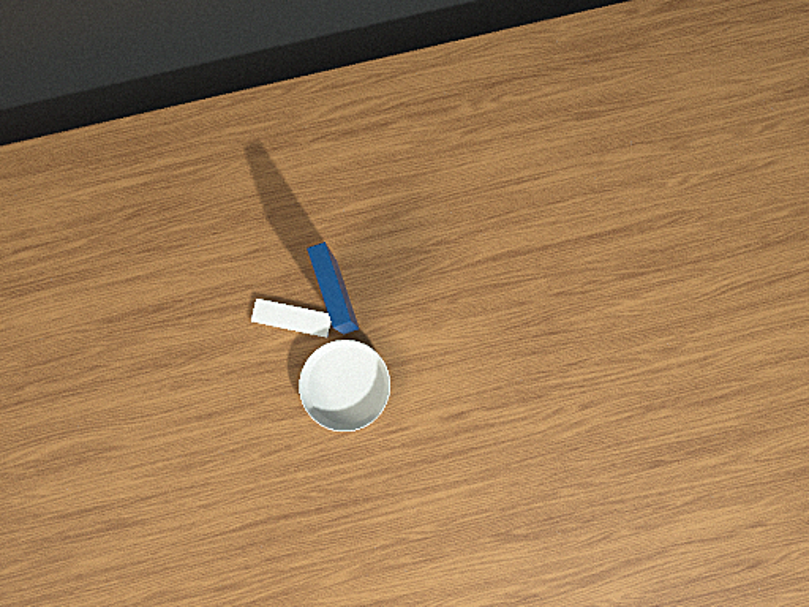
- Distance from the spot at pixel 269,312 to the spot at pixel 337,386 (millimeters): 133
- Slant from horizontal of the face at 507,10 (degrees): 90
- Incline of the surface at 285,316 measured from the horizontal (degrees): 0
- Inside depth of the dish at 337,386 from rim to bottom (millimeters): 24
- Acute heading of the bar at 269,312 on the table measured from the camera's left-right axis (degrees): 12
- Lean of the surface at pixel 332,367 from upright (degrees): 90
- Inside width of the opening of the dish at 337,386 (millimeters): 114
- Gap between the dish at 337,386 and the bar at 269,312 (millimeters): 11
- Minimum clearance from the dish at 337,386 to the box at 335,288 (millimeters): 9
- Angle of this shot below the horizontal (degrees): 84
